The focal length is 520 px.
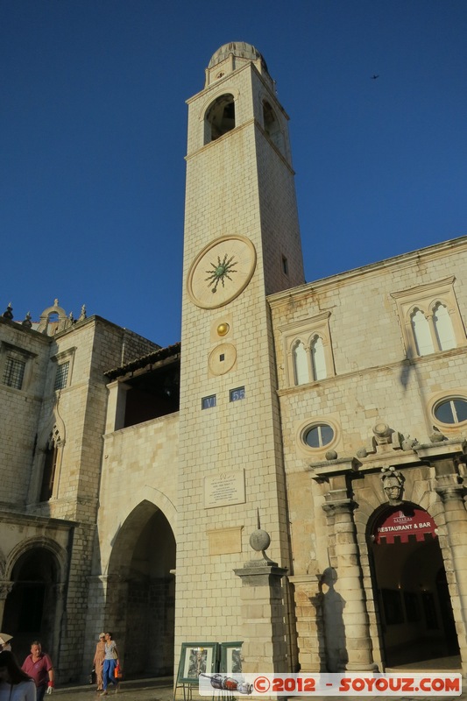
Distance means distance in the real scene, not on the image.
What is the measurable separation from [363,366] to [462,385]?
257cm

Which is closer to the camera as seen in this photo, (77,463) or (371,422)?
(371,422)

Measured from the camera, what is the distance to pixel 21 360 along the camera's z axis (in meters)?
22.5

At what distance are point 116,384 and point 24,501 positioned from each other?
19.4ft

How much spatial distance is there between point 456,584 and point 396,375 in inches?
197

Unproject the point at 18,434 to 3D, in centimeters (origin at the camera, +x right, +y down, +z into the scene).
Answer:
(-879, 343, 2128)

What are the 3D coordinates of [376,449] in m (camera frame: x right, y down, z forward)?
(3.55, 2.47, 12.90)

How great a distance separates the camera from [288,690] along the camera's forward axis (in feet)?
34.4

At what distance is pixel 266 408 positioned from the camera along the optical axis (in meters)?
14.8

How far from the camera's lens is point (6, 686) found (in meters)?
4.21

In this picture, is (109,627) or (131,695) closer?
(131,695)

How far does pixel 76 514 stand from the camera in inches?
739

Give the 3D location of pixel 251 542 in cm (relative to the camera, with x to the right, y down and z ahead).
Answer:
(39, 408, 1102)

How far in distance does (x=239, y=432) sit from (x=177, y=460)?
3.59 meters

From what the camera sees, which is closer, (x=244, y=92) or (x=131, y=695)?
(x=131, y=695)

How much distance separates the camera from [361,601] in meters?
11.8

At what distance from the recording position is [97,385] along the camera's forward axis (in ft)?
69.3

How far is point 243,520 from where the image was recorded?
13977 mm

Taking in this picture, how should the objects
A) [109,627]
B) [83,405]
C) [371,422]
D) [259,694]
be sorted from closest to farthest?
[259,694] < [371,422] < [109,627] < [83,405]

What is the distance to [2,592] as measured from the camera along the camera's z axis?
15977 millimetres

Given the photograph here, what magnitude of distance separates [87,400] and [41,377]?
11.9 ft

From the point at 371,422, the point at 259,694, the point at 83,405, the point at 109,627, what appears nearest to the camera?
the point at 259,694

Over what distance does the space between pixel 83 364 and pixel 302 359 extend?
10300 mm
